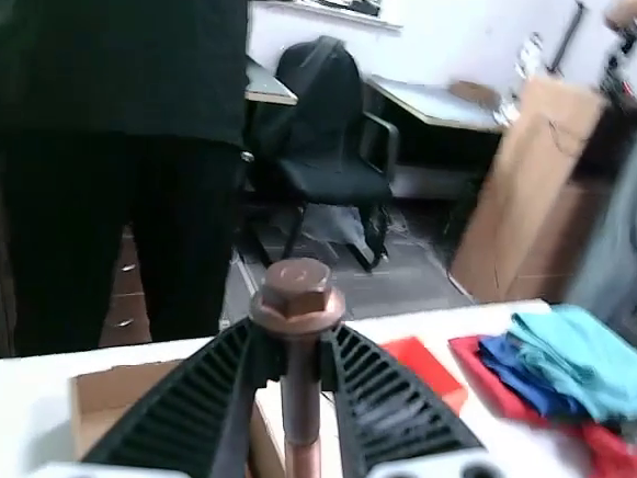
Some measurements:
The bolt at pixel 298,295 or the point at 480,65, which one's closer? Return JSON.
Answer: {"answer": "bolt at pixel 298,295"}
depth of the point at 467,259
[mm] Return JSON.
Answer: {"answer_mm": 1996}
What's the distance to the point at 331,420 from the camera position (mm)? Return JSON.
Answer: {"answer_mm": 504}
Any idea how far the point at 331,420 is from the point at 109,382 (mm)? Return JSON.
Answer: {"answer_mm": 217}
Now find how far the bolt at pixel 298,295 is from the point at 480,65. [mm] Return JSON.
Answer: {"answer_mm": 2363}
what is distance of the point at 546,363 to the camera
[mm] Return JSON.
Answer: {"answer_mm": 565}
